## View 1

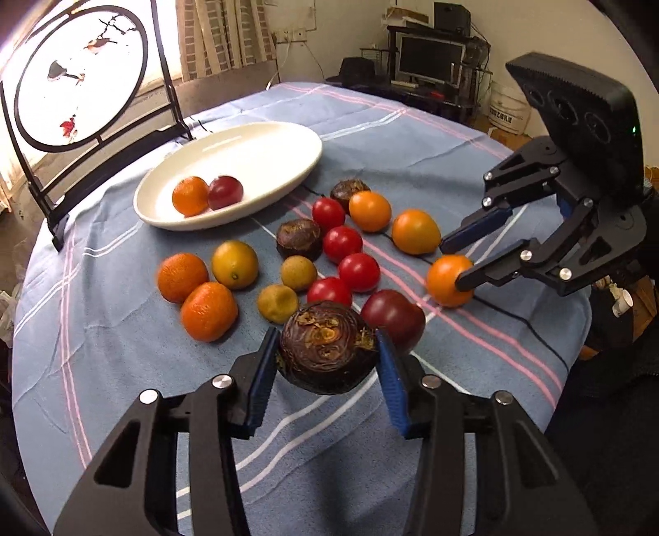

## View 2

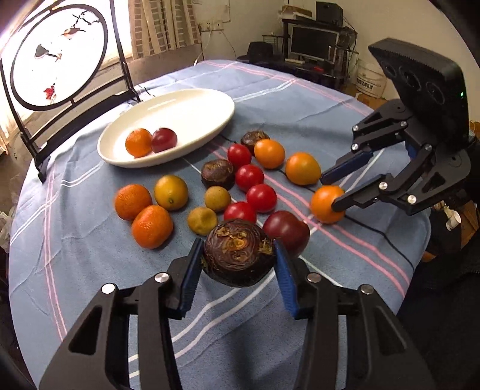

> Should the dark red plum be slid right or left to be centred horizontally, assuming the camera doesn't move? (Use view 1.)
Right.
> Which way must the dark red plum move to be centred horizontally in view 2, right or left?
Right.
